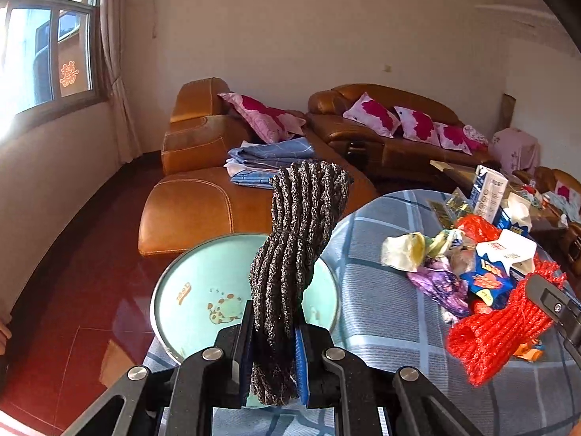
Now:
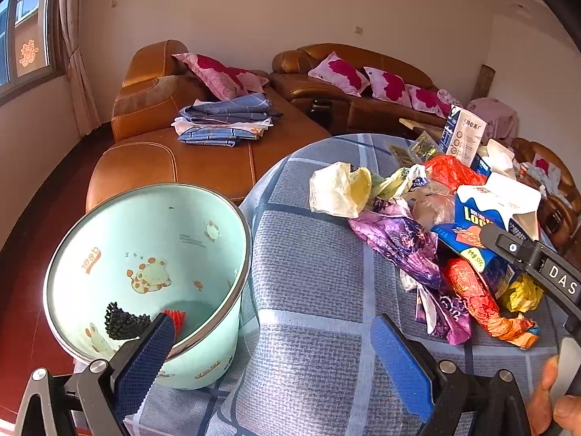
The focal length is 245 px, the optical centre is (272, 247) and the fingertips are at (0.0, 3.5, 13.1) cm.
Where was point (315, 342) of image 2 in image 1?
[392, 355]
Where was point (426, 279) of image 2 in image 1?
[459, 313]
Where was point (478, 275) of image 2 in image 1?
[489, 308]
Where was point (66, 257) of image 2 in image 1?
[166, 289]
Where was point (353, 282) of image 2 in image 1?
[411, 316]
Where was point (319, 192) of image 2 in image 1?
[390, 253]
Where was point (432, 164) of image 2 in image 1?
[464, 222]
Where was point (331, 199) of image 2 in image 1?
[399, 259]
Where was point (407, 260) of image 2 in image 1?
[447, 300]
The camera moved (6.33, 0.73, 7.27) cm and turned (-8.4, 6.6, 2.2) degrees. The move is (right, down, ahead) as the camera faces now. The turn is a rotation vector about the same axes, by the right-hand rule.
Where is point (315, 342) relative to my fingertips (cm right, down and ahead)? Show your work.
Same point in image 1: (392, 355)
Lens distortion: too large to triangulate
Estimated depth ≈ 14.0 cm
Right of the camera ≈ 2.6 cm
Down from the camera ≈ 5.8 cm
Offset = (right, down, depth) - fingertips = (2.6, 5.8, 14.0) - (0.0, 3.5, 13.1) = (2.6, 2.3, 0.9) cm
Between the fingers? no
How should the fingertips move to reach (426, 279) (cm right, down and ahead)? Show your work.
Same point in image 1: (459, 313)
Lens distortion: too large to triangulate
Estimated depth ≈ 15.2 cm
Right of the camera ≈ 11.3 cm
Down from the camera ≈ 2.3 cm
Offset = (right, down, depth) - fingertips = (11.3, 2.3, 15.2) - (0.0, 3.5, 13.1) = (11.3, -1.2, 2.1) cm
Between the fingers? no
